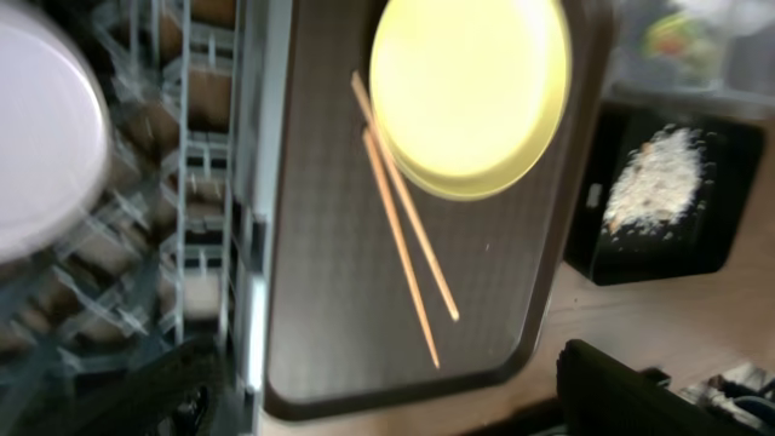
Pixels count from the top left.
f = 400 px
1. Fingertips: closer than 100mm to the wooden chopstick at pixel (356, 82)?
no
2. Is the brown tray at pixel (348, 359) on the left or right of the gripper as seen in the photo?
left
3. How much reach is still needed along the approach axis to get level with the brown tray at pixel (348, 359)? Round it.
roughly 7in
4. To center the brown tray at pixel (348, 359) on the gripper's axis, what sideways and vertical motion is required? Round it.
1in to the left, 7in down
